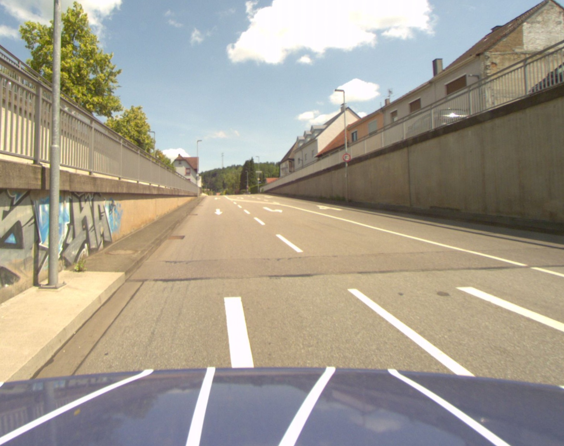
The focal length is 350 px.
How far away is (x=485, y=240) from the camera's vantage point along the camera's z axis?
10.8 meters

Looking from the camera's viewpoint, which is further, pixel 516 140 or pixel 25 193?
pixel 516 140

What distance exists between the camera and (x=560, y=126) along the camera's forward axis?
1179 centimetres

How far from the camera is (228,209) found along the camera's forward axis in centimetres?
2488

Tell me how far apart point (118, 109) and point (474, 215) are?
67.5 ft

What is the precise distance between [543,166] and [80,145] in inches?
520

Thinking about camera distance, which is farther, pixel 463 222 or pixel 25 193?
pixel 463 222

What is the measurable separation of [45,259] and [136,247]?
4.44 meters

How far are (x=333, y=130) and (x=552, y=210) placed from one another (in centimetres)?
4752

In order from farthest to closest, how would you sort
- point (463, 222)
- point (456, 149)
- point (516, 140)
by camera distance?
point (456, 149)
point (463, 222)
point (516, 140)

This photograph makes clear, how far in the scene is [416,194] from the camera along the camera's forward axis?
19.1 m

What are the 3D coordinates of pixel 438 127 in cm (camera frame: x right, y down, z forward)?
(668, -432, 1721)

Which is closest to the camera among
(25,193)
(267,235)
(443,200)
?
(25,193)

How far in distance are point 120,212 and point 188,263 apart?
9.81ft

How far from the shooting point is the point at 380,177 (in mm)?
22786

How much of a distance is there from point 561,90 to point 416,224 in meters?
5.58

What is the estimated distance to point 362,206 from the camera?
22.8 m

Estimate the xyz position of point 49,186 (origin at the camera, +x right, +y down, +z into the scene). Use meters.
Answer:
(-3.23, -0.50, 4.35)

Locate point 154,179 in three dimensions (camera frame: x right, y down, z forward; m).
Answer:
(-5.78, -1.93, 14.86)

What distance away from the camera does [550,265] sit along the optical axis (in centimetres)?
777

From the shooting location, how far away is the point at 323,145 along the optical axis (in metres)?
57.3

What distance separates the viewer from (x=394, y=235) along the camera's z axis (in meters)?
12.0

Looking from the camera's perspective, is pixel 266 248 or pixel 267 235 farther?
pixel 267 235
